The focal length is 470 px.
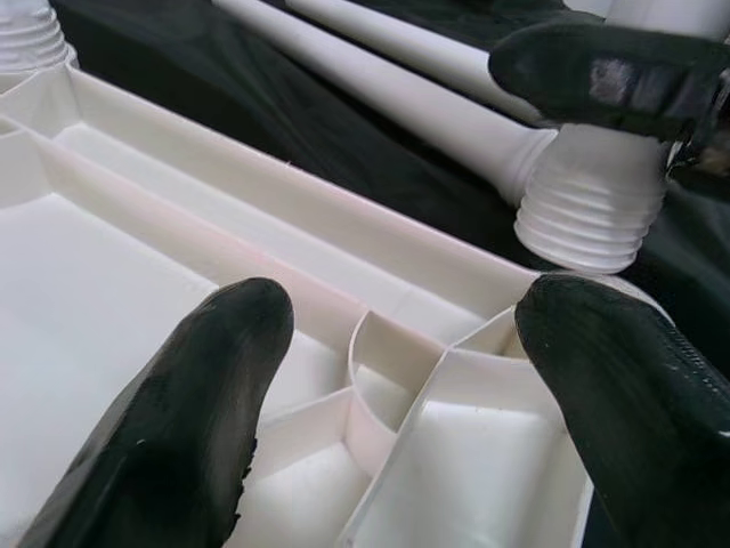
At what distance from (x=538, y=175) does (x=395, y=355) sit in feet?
0.35

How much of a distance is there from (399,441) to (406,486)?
0.047ft

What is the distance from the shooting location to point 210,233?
20.4cm

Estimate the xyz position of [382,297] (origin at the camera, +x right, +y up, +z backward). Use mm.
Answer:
(5, -11, -209)

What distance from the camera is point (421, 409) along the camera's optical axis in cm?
16.8

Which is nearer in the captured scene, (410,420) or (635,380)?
(635,380)

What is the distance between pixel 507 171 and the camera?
10.52 inches

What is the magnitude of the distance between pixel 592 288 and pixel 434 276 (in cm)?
12.9

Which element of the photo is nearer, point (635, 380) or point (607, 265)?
point (635, 380)

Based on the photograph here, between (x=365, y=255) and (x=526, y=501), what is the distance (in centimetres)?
12.4

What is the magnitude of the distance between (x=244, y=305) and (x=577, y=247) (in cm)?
15.9

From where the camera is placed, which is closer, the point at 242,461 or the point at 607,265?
the point at 242,461

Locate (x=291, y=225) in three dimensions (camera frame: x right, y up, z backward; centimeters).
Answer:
(-4.1, 2.5, -23.7)

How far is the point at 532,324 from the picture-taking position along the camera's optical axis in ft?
0.32

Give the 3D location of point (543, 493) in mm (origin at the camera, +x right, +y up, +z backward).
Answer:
(57, -73, -151)

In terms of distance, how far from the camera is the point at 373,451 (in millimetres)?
156

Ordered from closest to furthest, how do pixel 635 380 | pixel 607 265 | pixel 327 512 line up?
pixel 635 380 < pixel 327 512 < pixel 607 265

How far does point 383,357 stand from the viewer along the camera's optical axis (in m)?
0.18

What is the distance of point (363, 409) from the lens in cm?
16.0

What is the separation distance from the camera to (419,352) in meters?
0.17

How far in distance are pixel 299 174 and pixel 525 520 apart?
0.557 ft

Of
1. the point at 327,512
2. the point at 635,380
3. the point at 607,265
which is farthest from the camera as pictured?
the point at 607,265

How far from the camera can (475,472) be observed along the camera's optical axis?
0.509 feet
